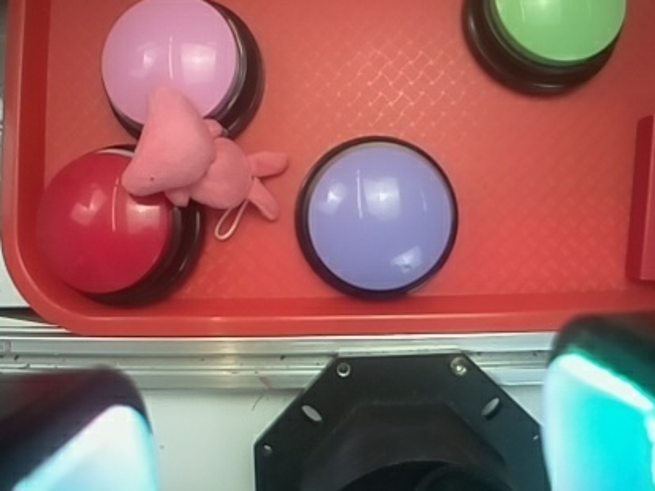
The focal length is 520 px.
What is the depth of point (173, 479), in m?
0.278
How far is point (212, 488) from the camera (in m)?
0.278
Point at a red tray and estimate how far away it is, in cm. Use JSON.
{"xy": [367, 56], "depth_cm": 28.9}
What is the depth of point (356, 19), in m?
0.290
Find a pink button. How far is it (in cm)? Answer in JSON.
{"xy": [174, 40], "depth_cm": 25.3}
